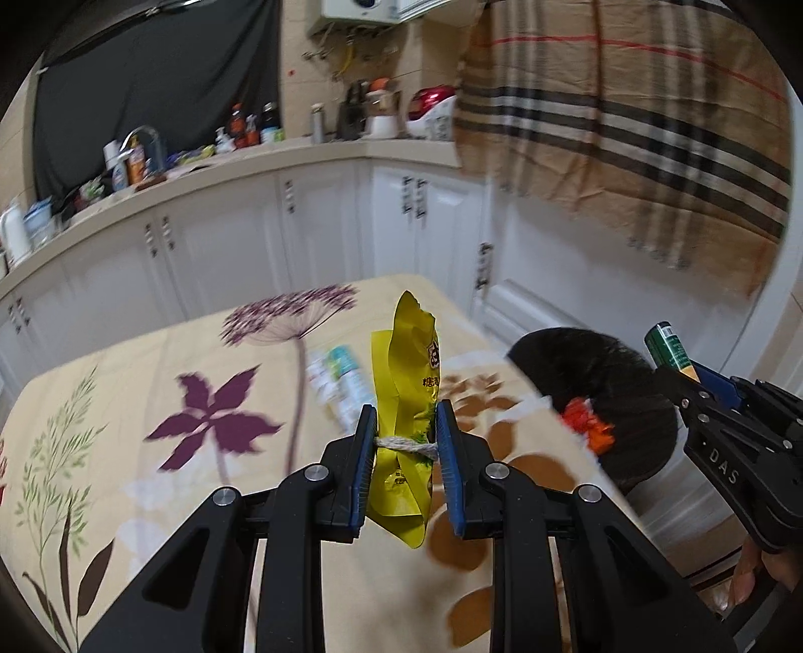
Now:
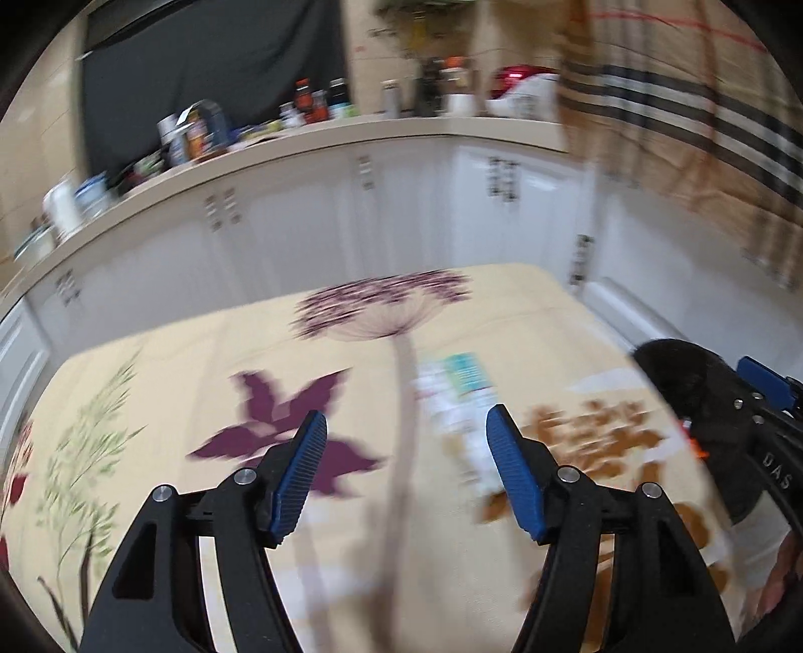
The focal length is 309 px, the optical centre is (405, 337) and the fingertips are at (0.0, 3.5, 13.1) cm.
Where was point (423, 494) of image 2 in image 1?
[308, 445]
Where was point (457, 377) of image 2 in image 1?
[336, 363]
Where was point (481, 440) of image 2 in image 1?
[350, 406]
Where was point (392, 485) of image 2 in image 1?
[289, 442]
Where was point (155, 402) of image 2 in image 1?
[115, 404]
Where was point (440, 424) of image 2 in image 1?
[322, 396]
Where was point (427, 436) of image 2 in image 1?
[313, 405]
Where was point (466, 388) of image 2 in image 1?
[342, 370]
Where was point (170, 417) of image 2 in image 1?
[128, 413]
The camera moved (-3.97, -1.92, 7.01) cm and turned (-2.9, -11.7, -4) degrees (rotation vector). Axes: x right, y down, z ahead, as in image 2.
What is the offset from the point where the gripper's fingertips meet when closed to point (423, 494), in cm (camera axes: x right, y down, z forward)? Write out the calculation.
Match in image 1: (308, 445)
Lens distortion: small
Corrected for the turn = (308, 445) rotated by (2.9, 11.7, 4) degrees = (369, 419)
Shift in y = 419 − 494 = -75 px
Pixels from centre = 419 − 337 = 82 px
Depth = (focal length × move down − pixels from centre × move ahead) / shift = (309 × (-1.92) − 82 × 7.01) / (-75) = (-593.28 − 574.82) / (-75) = -1168.1 / (-75) = 15.6 cm
Right of the camera ≈ 1.0 cm
Down from the camera ≈ 8.7 cm
From the fingertips = (right, down, depth) − fingertips = (1.0, 8.7, 15.6) − (0.0, 3.5, 13.1) = (1.0, 5.2, 2.5) cm
Would closing now pinch that exact spot? no
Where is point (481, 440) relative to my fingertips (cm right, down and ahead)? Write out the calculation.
Match in image 1: (350, 406)
Lens distortion: too large to triangulate
Depth ≈ 16.2 cm
Right of the camera ≈ 4.2 cm
Down from the camera ≈ 5.8 cm
From the fingertips = (right, down, depth) − fingertips = (4.2, 5.8, 16.2) − (0.0, 3.5, 13.1) = (4.2, 2.3, 3.1) cm
Would closing now pinch that exact spot? no
